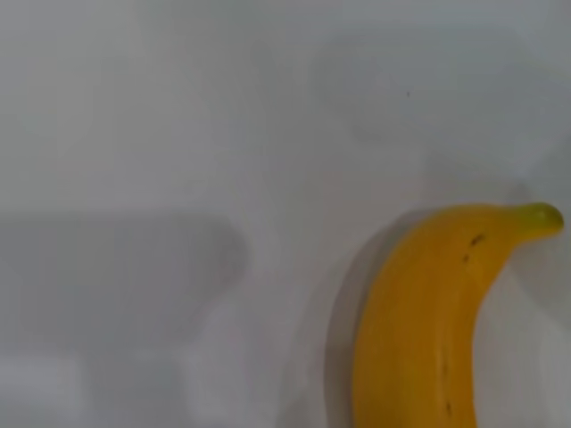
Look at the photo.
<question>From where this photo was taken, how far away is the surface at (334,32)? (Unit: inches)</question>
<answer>About 9.9 in.</answer>
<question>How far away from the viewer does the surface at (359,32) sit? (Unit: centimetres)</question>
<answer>About 25.4 cm.</answer>
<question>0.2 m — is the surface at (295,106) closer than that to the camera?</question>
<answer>Nope.</answer>
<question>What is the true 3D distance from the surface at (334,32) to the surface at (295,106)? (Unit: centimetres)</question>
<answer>About 4.2 cm.</answer>
